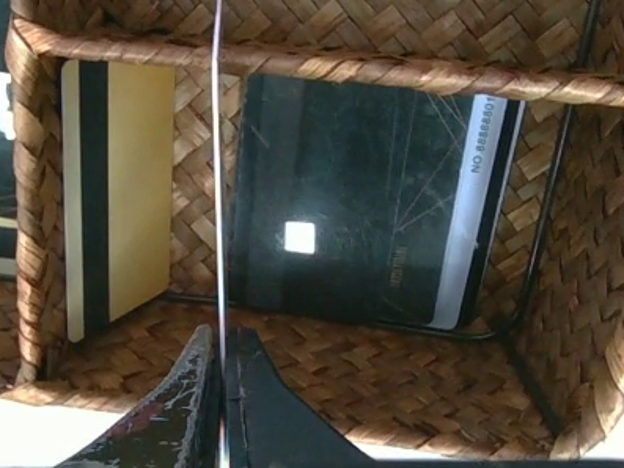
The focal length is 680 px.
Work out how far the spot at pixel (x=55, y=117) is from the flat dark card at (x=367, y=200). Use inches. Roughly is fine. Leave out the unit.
4
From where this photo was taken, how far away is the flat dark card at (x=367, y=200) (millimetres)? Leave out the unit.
231
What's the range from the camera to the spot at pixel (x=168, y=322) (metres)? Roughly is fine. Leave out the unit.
0.23
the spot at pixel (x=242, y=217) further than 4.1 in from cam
yep
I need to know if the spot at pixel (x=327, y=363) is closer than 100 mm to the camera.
nope
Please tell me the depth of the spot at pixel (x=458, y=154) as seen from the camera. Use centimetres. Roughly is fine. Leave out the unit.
23
